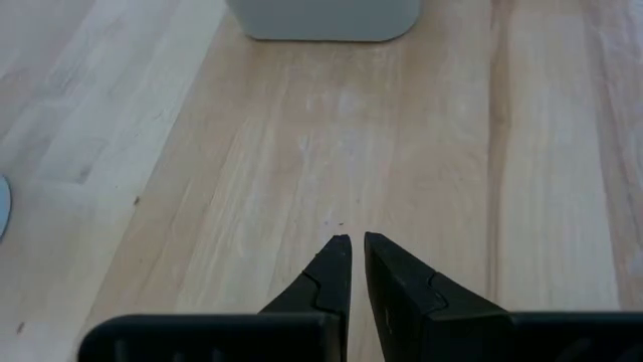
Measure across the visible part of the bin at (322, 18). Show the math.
Real size ≈ 11.3 cm
Edge pixels: (238, 21), (416, 21)
Apparent size = 416 − 238 = 178 px
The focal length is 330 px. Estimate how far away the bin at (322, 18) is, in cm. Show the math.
Distance from the camera = focal length × real size / apparent size = 330 × 11.3 / 178 = 20.9 cm
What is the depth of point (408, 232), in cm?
15.1
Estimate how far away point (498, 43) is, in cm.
18.5
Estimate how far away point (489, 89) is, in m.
0.17
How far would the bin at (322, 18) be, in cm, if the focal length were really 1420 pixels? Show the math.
Distance from the camera = focal length × real size / apparent size = 1420 × 11.3 / 178 = 90.1 cm
